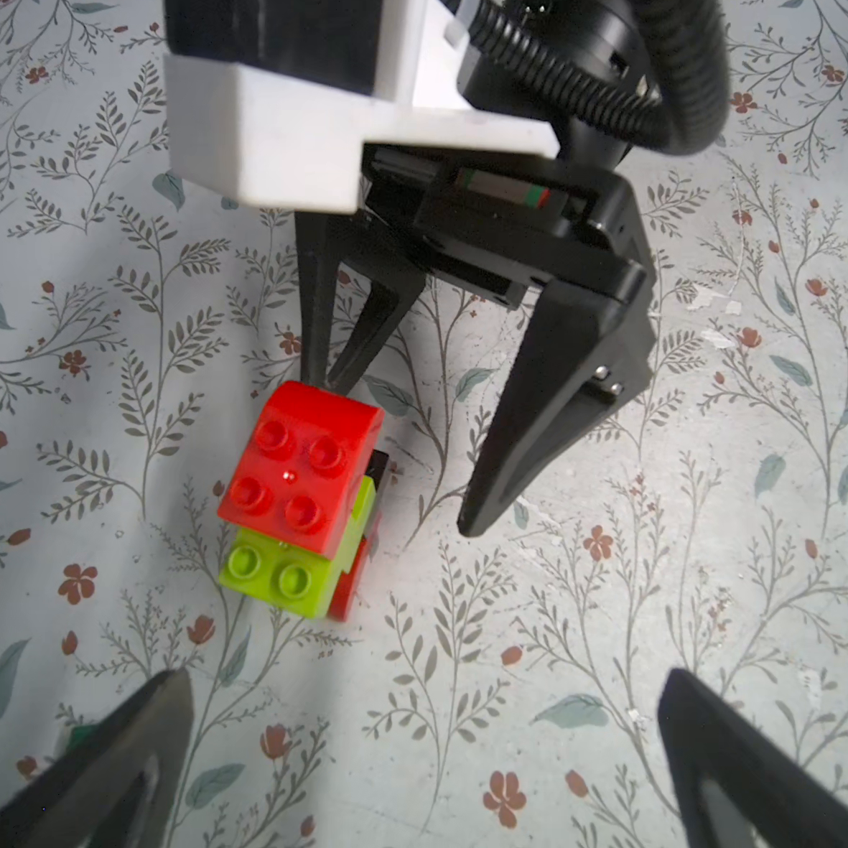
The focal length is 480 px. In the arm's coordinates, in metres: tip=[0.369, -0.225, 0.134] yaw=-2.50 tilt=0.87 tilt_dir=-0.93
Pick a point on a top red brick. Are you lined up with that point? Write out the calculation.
Top red brick: at (304, 466)
Going straight down, the gripper lands at: (421, 663)
Error right in the picture ≈ -0.032 m
Error up in the picture ≈ 0.052 m
Picture right, in the arm's axes = (cos(yaw), sin(yaw)) = (cos(-2.50), sin(-2.50)) = (-0.801, -0.598)
Picture up, in the arm's axes = (-sin(yaw), cos(yaw)) = (0.598, -0.801)
Move = error right × picture right + error up × picture up = -0.032 × (-0.801, -0.598) + 0.052 × (0.598, -0.801) = (0.057, -0.023) m
Goal = tip + move = (0.369, -0.225) + (0.057, -0.023) = (0.426, -0.248) m
Distance to move = √(0.057² + (-0.023)²) = 0.061 m
Lined up (within 0.02 m)? 0.061 ≥ 0.02, so no
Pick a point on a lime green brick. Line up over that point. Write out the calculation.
Lime green brick: at (281, 576)
Going straight down, the gripper lands at: (421, 663)
Error right in the picture ≈ -0.038 m
Error up in the picture ≈ 0.024 m
Picture right, in the arm's axes = (cos(yaw), sin(yaw)) = (cos(-2.50), sin(-2.50)) = (-0.801, -0.598)
Picture up, in the arm's axes = (-sin(yaw), cos(yaw)) = (0.598, -0.801)
Move = error right × picture right + error up × picture up = -0.038 × (-0.801, -0.598) + 0.024 × (0.598, -0.801) = (0.045, 0.003) m
Goal = tip + move = (0.369, -0.225) + (0.045, 0.003) = (0.414, -0.222) m
Distance to move = √(0.045² + 0.003²) = 0.045 m
Lined up to begin with (within 0.02 m)? 0.045 ≥ 0.02, so no
